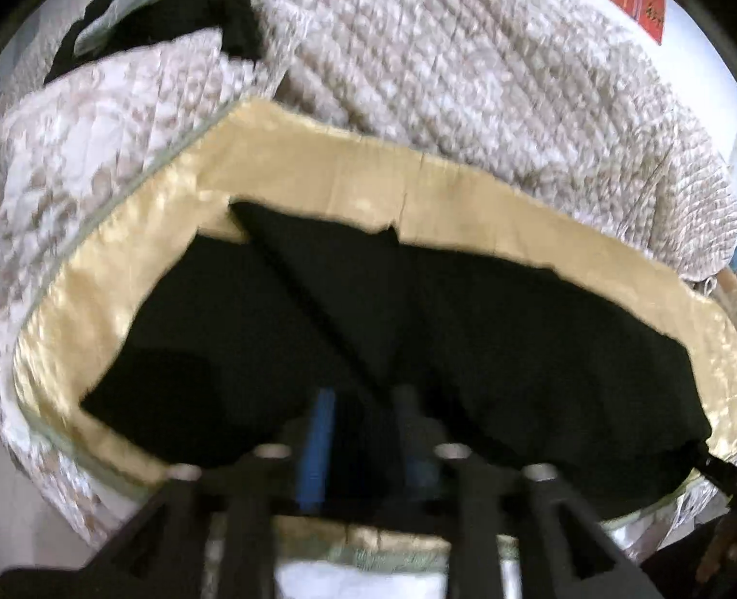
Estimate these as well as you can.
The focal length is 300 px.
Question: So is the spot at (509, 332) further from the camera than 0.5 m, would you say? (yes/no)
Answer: no

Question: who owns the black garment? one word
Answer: Unknown

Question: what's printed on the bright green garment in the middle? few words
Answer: It's black, no print visible

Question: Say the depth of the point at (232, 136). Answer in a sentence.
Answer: The depth is 0.293 m.

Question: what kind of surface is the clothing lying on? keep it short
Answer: Shiny gold fabric, quilted bedding around it

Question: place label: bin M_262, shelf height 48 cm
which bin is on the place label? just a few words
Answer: bin M_262

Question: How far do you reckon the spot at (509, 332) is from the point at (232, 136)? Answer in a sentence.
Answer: My estimate is 0.360 m.

